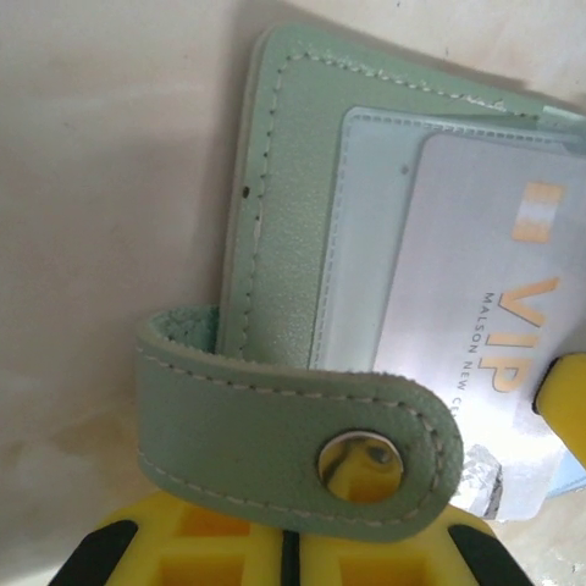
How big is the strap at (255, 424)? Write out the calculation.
True size: about 4.0 cm
Opposite edges: (136, 380), (450, 497)
Apparent size = sqrt((450 - 136)^2 + (497 - 380)^2) = 335 px
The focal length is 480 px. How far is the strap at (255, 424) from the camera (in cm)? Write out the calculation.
Distance from the camera = focal length * true size / apparent size = 480 * 4.0 / 335 = 5.7 cm
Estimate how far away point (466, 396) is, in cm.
9.8
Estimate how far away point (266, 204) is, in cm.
7.1
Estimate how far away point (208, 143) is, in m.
0.068
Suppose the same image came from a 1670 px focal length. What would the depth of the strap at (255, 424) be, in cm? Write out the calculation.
Distance from the camera = focal length * true size / apparent size = 1670 * 4.0 / 335 = 19.9 cm
